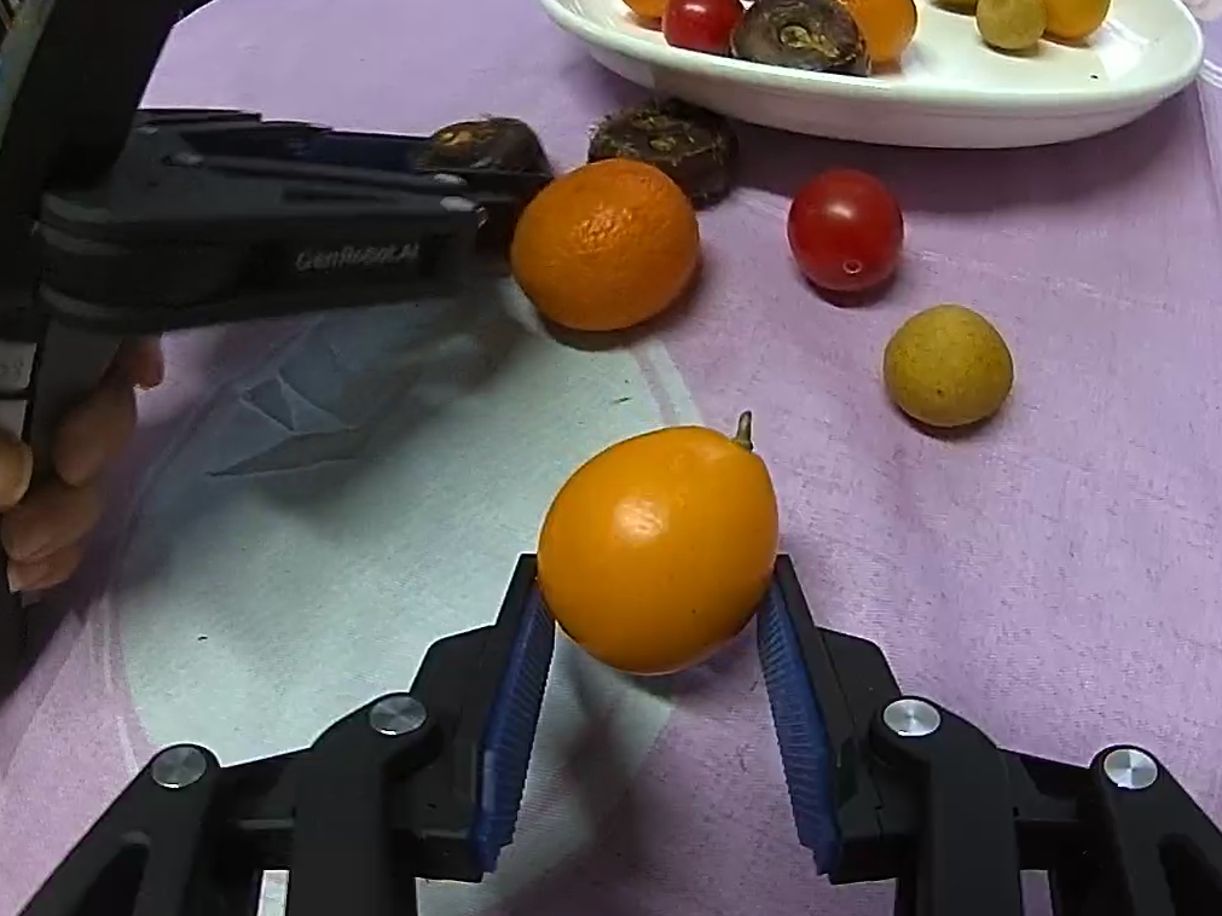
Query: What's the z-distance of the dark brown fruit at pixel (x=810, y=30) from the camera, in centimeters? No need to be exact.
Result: 19
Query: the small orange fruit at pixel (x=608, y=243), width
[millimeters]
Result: 43
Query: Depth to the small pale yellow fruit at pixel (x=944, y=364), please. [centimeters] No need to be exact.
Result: 14
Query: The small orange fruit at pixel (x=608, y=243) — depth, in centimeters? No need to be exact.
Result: 16
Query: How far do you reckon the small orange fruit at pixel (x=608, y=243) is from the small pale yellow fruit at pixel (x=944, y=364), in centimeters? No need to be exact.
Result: 8
